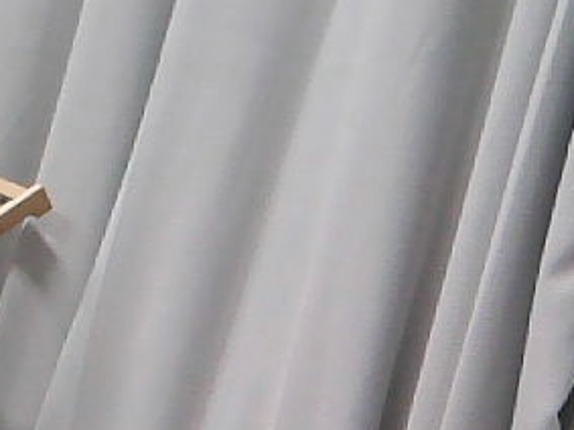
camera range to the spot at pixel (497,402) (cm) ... 66
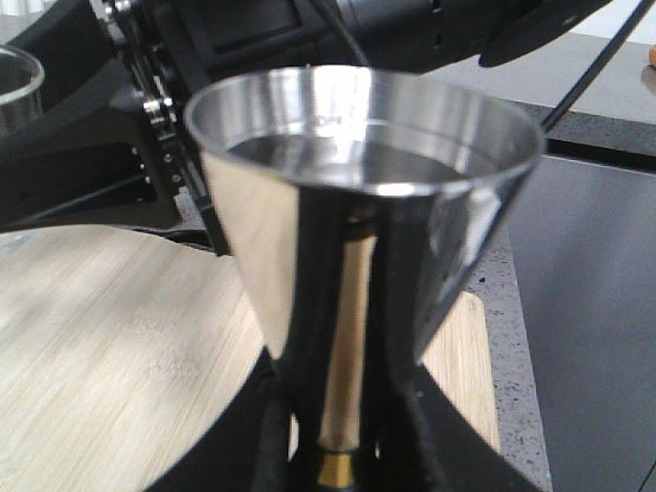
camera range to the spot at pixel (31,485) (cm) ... 19
